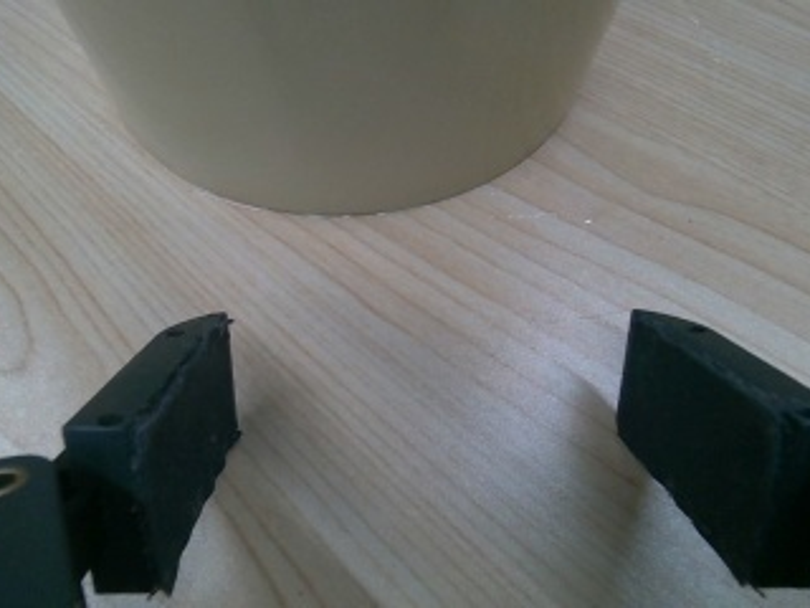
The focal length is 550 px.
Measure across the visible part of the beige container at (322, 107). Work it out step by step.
True size: about 10.3 cm
Edges: (120, 106), (565, 106)
Size in the image = 565 - 120 = 445 px
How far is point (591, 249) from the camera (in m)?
0.123
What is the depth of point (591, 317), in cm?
11.4
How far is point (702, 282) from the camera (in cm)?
11.8
